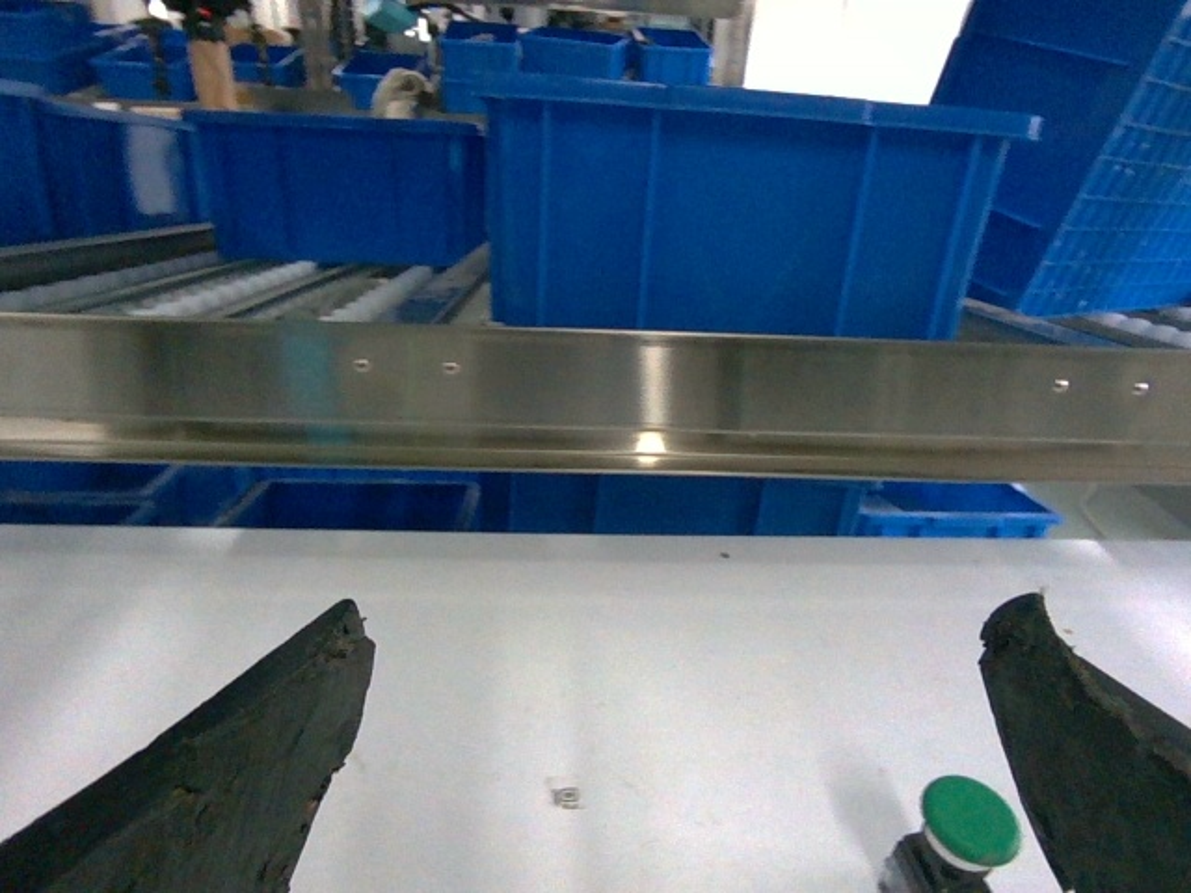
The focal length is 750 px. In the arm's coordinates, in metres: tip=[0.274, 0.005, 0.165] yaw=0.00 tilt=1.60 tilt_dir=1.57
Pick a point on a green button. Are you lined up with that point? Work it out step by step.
Green button: pixel (966, 834)
Going straight down, the gripper lands: below the picture
Offset right in the picture ≈ 0.135 m
Offset up in the picture ≈ 0.113 m
Picture right, in the arm's axes = (cos(yaw), sin(yaw)) = (cos(0.00), sin(0.00)) = (1.000, 0.000)
Picture up, in the arm's axes = (-sin(yaw), cos(yaw)) = (0.000, 1.000)
Move = offset right × picture right + offset up × picture up = 0.135 × (1.000, 0.000) + 0.113 × (0.000, 1.000) = (0.135, 0.113) m
New position = tip + move = (0.274, 0.005) + (0.135, 0.113) = (0.409, 0.118) m
Distance to move = √(0.135² + 0.113²) = 0.176 m
Lined up (within 0.02 m)? 0.176 ≥ 0.02, so no
